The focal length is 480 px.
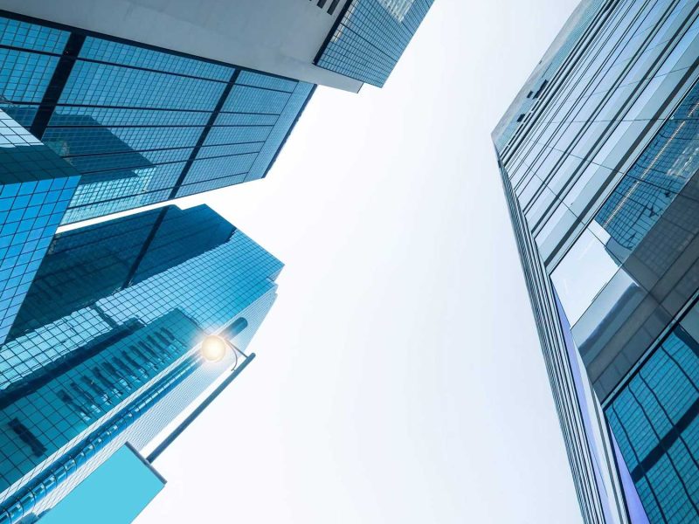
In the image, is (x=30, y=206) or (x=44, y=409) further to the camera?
(x=44, y=409)

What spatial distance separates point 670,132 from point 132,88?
6022 centimetres

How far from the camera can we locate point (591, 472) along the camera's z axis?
1956 centimetres

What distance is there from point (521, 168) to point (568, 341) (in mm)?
17371

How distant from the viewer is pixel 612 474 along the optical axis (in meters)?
14.1

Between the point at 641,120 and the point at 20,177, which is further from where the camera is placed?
the point at 20,177

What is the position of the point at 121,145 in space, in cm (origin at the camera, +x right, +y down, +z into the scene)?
(-3173, -1626, 6681)

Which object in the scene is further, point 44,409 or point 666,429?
point 44,409

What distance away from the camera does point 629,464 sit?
11758 mm

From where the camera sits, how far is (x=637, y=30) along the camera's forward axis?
20391 millimetres

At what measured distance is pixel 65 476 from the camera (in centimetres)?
7856

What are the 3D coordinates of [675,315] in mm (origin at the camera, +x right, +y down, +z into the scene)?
(6904, 1137, 10141)

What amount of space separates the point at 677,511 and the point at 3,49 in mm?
48518

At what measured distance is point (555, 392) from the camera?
29.5 meters

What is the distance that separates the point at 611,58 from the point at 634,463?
19.6 metres

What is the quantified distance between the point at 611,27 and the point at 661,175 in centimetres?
1978

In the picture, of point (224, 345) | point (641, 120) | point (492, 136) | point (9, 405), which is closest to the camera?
point (641, 120)

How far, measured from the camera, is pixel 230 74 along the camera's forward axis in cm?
7144

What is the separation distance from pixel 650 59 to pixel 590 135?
3.44 m

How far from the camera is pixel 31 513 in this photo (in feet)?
243

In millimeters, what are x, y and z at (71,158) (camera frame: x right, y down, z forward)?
(-34816, -12953, 59969)

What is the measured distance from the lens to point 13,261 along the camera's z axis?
3716 centimetres

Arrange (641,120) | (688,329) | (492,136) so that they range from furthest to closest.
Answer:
(492,136) > (641,120) > (688,329)
